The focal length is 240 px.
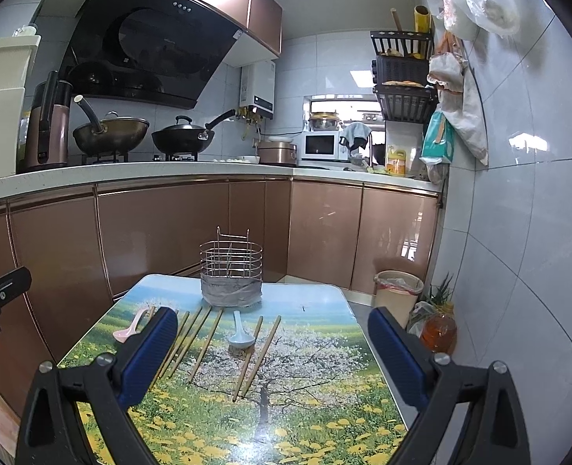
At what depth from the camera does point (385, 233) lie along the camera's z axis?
49.87 inches

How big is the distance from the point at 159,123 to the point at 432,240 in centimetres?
165.4

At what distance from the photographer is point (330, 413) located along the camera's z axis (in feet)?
0.879

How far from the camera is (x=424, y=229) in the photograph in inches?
45.66

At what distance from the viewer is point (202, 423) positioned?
231mm

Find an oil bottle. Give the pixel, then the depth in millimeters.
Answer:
[437,331], 751 millimeters

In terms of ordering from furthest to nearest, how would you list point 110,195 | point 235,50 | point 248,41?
point 235,50 → point 248,41 → point 110,195

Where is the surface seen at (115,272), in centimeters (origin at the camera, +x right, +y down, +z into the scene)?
(-48.1, 11.0, 54.9)

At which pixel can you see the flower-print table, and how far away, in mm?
(308,417), 261 mm

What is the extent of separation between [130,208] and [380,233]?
120.2 centimetres

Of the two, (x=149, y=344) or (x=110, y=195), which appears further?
(x=110, y=195)

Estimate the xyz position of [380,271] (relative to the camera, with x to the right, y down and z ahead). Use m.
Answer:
(0.525, 0.213, 1.240)

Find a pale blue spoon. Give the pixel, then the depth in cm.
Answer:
[240, 333], 43.5 cm

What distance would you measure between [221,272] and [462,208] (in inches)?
41.78

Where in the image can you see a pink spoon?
(130, 329)

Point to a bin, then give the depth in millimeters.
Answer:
(398,288), 1054 millimeters

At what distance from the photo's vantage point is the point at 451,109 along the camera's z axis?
2.588ft

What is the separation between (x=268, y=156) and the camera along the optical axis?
1.784m

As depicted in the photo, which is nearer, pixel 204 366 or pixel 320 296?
pixel 204 366

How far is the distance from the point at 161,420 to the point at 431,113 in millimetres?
1807

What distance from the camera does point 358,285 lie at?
1398mm

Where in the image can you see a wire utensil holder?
(231, 273)

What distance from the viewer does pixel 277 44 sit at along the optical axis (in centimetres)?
129.4
